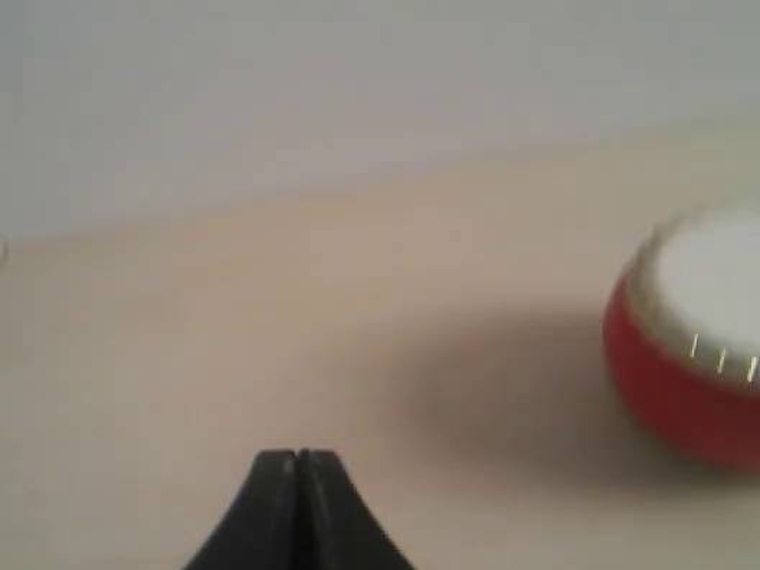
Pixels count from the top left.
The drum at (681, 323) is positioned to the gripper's right.
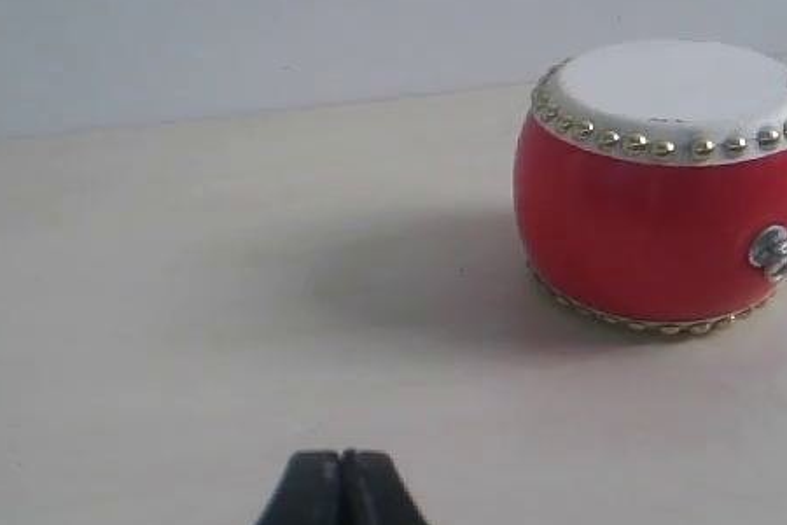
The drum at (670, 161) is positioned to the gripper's right.
